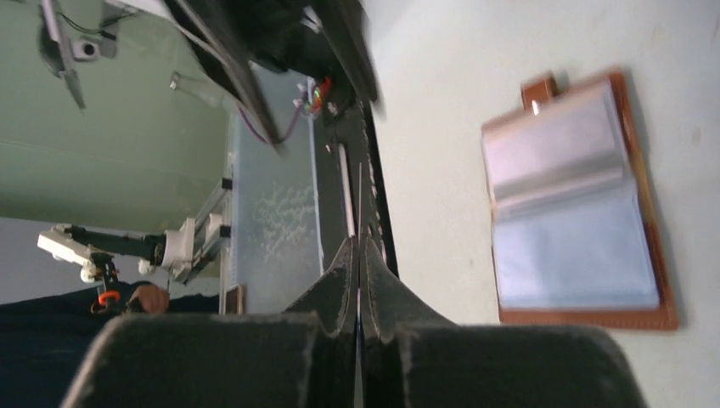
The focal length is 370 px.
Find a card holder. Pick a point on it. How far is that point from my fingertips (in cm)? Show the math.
Where the fingertips would meet: at (359, 245), depth ≈ 14.9 cm
Card holder: at (573, 166), depth ≈ 23.4 cm
Ahead = object depth - fingertip depth = 23.4 - 14.9 = 8.5 cm
Right of the fingertips ≈ 13.7 cm
Down from the fingertips ≈ -4.1 cm
Distance = √(ahead² + right² + down²) = √(8.5² + 13.7² + (-4.1)²) = 16.6 cm
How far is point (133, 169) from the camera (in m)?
1.553
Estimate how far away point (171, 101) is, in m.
1.332
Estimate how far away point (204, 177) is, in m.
1.678
